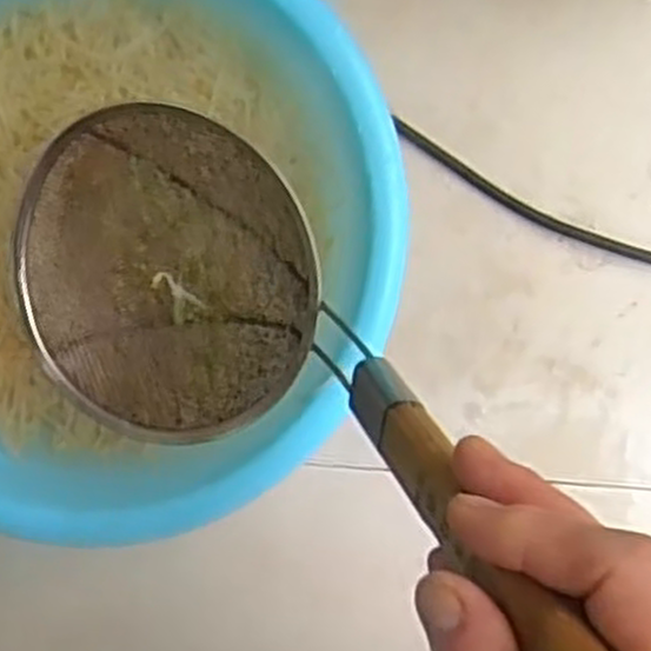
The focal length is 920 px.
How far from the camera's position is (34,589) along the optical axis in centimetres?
62.6

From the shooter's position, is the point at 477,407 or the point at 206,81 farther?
the point at 477,407

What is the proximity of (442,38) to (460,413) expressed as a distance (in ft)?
0.780

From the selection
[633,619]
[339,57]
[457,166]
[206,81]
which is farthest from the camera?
[457,166]

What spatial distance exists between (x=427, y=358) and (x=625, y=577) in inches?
14.27

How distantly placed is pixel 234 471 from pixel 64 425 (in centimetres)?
11.8

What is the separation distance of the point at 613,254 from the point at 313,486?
23.9 cm

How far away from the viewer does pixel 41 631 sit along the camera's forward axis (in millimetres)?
628

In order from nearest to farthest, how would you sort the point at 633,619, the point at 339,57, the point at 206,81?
the point at 633,619
the point at 339,57
the point at 206,81

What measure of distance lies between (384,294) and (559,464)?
193mm

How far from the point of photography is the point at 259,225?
48.2 cm

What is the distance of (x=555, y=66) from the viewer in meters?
0.583

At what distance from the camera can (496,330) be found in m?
0.595

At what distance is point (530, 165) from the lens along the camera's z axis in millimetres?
587

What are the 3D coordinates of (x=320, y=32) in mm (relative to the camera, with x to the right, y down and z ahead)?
(-3, -155, 477)

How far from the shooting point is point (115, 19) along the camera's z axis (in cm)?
52.7

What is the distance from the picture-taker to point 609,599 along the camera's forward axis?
0.239m

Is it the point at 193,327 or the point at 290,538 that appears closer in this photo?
the point at 193,327

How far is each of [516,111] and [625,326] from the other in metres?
0.150

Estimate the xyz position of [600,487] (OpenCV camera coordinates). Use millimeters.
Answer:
(169, 99, 612)

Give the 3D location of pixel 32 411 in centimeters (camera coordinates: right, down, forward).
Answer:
(-17.8, 5.2, 54.6)

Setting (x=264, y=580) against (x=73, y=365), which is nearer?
(x=73, y=365)

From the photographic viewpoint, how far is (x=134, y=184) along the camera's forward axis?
496mm
